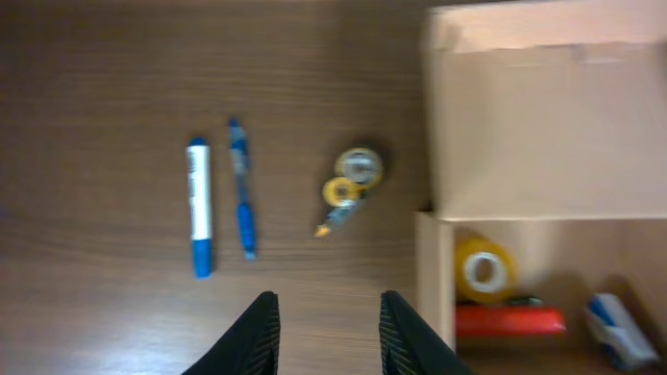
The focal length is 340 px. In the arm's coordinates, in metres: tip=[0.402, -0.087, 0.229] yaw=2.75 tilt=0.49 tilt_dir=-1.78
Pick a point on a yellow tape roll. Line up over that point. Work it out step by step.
Yellow tape roll: pixel (485, 264)
Where the gripper would land: (355, 228)
Gap right in the picture ~ 0.120 m
Gap up in the picture ~ -0.029 m
Picture right, in the arm's axes = (cos(yaw), sin(yaw)) = (cos(2.75), sin(2.75)) = (-0.924, 0.382)
Picture up, in the arm's axes = (-sin(yaw), cos(yaw)) = (-0.382, -0.924)
Move = gap right * picture right + gap up * picture up = 0.120 * (-0.924, 0.382) + (-0.029) * (-0.382, -0.924) = (-0.100, 0.073) m
Goal = tip + move = (0.402, -0.087) + (-0.100, 0.073) = (0.302, -0.014) m
Length of the move = sqrt((-0.100)**2 + 0.073**2) = 0.124 m
Lined up before moving (within 0.02 m)? 0.124 >= 0.02, so no
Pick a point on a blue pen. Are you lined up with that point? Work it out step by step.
Blue pen: pixel (237, 134)
Where the gripper would land: (355, 228)
Gap right in the picture ~ -0.118 m
Gap up in the picture ~ 0.093 m
Picture right, in the arm's axes = (cos(yaw), sin(yaw)) = (cos(2.75), sin(2.75)) = (-0.924, 0.382)
Picture up, in the arm's axes = (-sin(yaw), cos(yaw)) = (-0.382, -0.924)
Move = gap right * picture right + gap up * picture up = -0.118 * (-0.924, 0.382) + 0.093 * (-0.382, -0.924) = (0.074, -0.131) m
Goal = tip + move = (0.402, -0.087) + (0.074, -0.131) = (0.476, -0.218) m
Length of the move = sqrt(0.074**2 + (-0.131)**2) = 0.150 m
Lined up (within 0.02 m)? 0.150 >= 0.02, so no
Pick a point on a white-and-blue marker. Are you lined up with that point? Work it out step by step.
White-and-blue marker: pixel (198, 149)
Where the gripper would land: (355, 228)
Gap right in the picture ~ -0.154 m
Gap up in the picture ~ 0.076 m
Picture right, in the arm's axes = (cos(yaw), sin(yaw)) = (cos(2.75), sin(2.75)) = (-0.924, 0.382)
Picture up, in the arm's axes = (-sin(yaw), cos(yaw)) = (-0.382, -0.924)
Move = gap right * picture right + gap up * picture up = -0.154 * (-0.924, 0.382) + 0.076 * (-0.382, -0.924) = (0.113, -0.129) m
Goal = tip + move = (0.402, -0.087) + (0.113, -0.129) = (0.515, -0.216) m
Length of the move = sqrt(0.113**2 + (-0.129)**2) = 0.171 m
Lined up (within 0.02 m)? 0.171 >= 0.02, so no
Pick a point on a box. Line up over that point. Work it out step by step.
Box: pixel (547, 68)
Where the gripper would land: (355, 228)
Gap right in the picture ~ 0.141 m
Gap up in the picture ~ 0.127 m
Picture right, in the arm's axes = (cos(yaw), sin(yaw)) = (cos(2.75), sin(2.75)) = (-0.924, 0.382)
Picture up, in the arm's axes = (-sin(yaw), cos(yaw)) = (-0.382, -0.924)
Move = gap right * picture right + gap up * picture up = 0.141 * (-0.924, 0.382) + 0.127 * (-0.382, -0.924) = (-0.179, -0.063) m
Goal = tip + move = (0.402, -0.087) + (-0.179, -0.063) = (0.223, -0.150) m
Length of the move = sqrt((-0.179)**2 + (-0.063)**2) = 0.190 m
Lined up before moving (within 0.02 m)? 0.190 >= 0.02, so no
